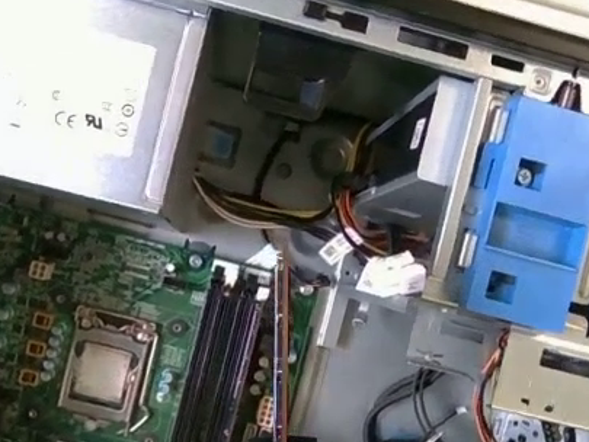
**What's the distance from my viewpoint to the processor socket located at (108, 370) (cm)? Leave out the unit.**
35.7

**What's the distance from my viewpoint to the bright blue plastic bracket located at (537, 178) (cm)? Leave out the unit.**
21.6

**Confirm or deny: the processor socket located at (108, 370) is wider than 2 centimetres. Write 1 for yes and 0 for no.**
1

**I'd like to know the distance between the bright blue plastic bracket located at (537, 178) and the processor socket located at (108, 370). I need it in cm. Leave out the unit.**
25.8

